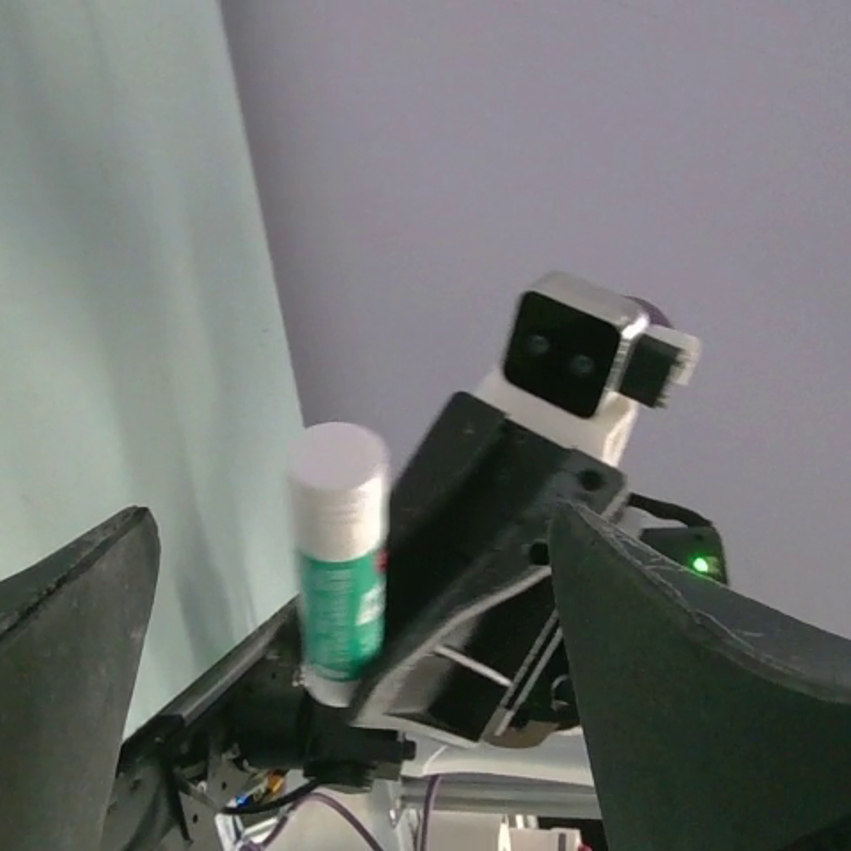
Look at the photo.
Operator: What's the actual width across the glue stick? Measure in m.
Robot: About 0.018 m, judging by the image.
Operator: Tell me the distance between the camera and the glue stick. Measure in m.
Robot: Looks like 0.149 m.
